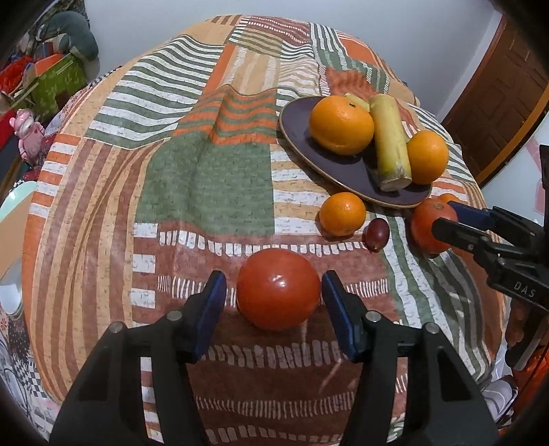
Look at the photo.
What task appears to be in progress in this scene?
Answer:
Robot grippers appear to be picking up fruit-like items, possibly to place them on the dark plate.
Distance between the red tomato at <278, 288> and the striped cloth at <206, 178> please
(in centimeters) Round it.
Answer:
Roughly 11 cm.
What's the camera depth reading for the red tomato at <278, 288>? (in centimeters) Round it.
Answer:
Somewhere near 9 cm.
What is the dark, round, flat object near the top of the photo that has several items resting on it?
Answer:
A dark plate
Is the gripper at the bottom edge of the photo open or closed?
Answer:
The gripper is open.
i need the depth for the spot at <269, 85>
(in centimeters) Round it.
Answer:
26 cm, roughly.
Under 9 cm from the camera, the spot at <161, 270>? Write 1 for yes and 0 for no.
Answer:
0
